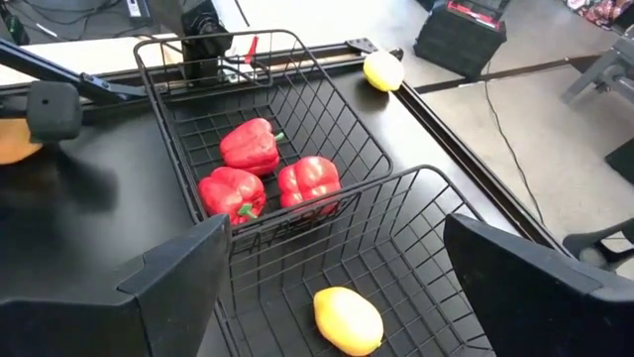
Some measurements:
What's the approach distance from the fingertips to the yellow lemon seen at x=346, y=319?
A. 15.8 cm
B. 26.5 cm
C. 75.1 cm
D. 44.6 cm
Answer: A
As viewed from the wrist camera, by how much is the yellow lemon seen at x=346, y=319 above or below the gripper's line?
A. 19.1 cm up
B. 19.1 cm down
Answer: B
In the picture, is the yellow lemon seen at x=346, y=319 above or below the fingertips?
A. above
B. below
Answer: B
